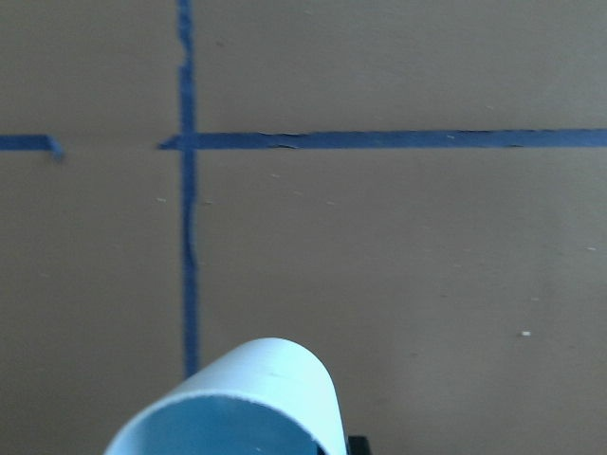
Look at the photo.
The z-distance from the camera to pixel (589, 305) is 25cm.
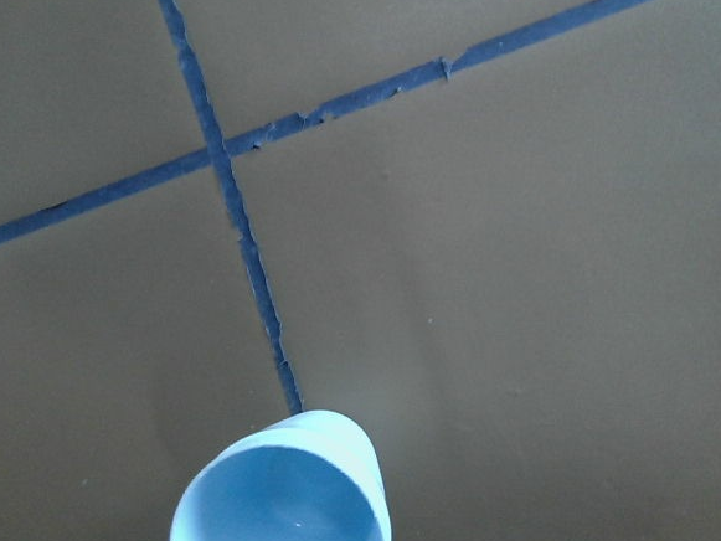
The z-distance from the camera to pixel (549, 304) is 28cm.
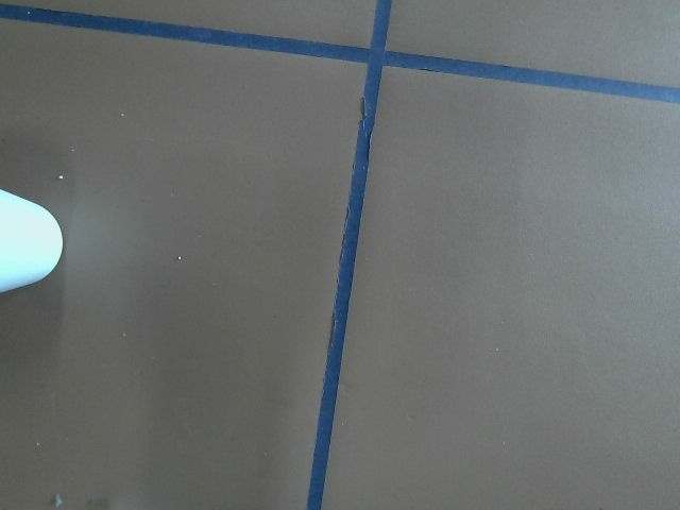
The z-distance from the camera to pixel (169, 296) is 34cm.
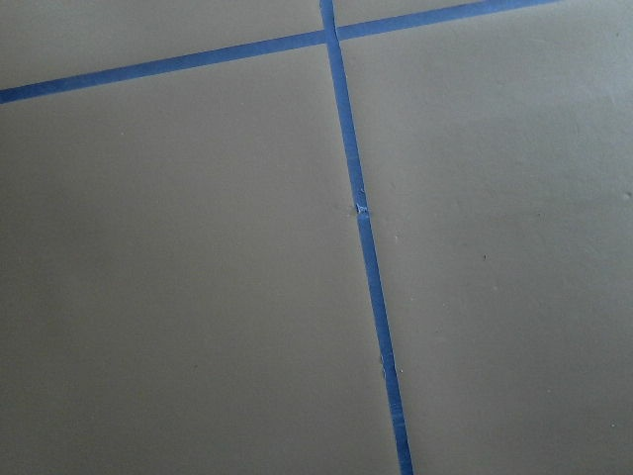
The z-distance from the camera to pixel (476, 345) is 36cm.
